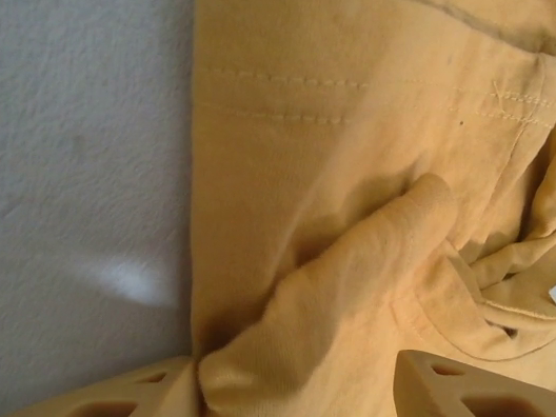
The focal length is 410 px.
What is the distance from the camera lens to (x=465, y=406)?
0.065m

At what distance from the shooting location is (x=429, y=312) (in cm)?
12.6

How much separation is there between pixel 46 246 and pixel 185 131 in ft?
0.107

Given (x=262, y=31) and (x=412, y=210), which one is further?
(x=412, y=210)

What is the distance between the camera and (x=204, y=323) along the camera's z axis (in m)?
0.087

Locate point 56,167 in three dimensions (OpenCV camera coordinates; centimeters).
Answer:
(-3.7, -0.7, 7.0)

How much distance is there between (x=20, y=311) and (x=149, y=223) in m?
0.027

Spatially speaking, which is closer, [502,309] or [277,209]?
[277,209]

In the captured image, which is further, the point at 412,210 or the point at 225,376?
the point at 412,210

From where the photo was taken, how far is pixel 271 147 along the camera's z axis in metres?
0.079

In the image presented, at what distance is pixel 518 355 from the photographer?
0.167m

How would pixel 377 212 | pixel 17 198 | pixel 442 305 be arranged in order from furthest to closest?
pixel 442 305, pixel 377 212, pixel 17 198

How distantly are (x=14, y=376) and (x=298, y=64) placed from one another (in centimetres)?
7.8

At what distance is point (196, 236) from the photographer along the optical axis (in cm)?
8.2

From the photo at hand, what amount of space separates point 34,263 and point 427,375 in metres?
0.074

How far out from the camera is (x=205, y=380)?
82mm

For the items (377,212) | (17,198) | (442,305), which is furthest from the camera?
(442,305)

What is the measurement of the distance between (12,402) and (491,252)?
0.547 feet

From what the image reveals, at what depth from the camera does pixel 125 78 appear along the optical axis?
72 millimetres

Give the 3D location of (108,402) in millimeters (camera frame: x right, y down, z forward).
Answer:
(-30, 34, 72)

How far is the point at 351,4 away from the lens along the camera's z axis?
0.252 ft

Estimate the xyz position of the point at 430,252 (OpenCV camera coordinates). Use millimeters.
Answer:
(43, 12, 114)

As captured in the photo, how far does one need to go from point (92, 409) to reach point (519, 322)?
14.3cm
